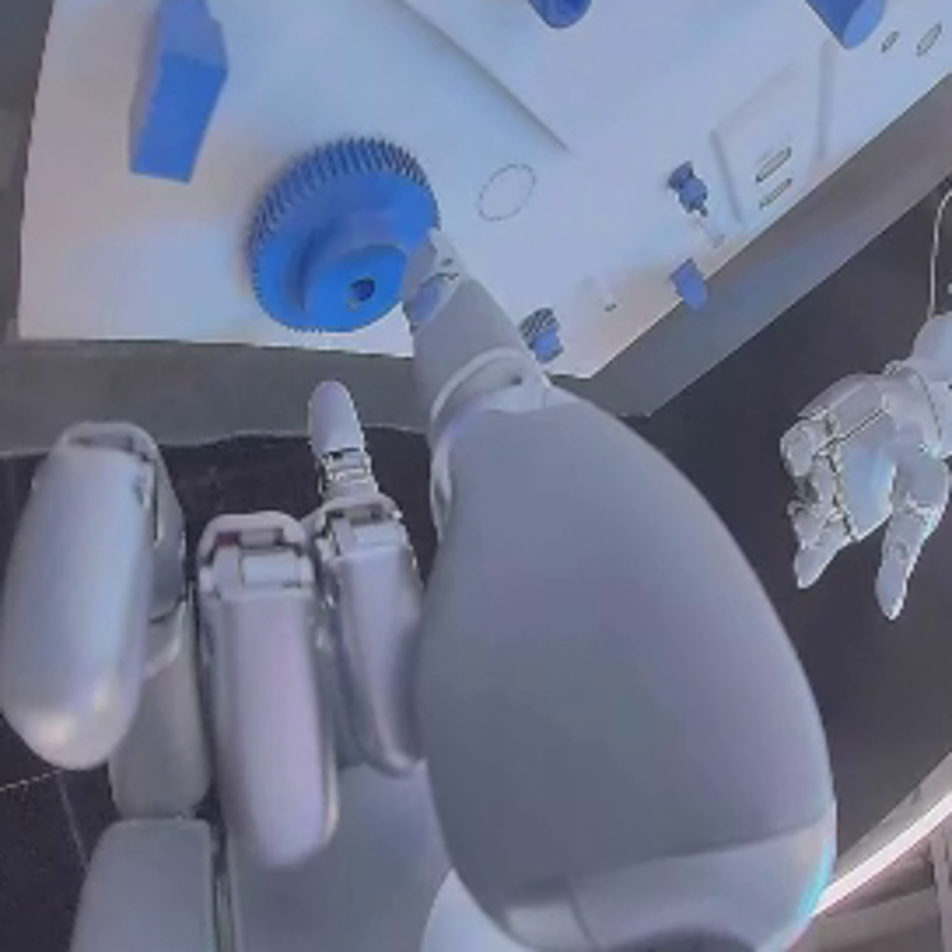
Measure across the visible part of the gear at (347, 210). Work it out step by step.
True span ~ 5.2 cm
Edge pixels: (293, 325), (380, 142)
Span in pixels = sqrt((380 - 293)**2 + (325 - 142)**2) = 203 px
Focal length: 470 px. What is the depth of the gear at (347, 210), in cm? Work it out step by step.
Distance = focal length * true span / span in pixels = 470 * 5.2 / 203 = 12.0 cm
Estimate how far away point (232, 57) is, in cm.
7.9
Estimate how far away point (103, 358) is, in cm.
12.6
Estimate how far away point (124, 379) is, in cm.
14.1
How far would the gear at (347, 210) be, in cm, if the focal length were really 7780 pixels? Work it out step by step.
Distance = focal length * true span / span in pixels = 7780 * 5.2 / 203 = 199.3 cm
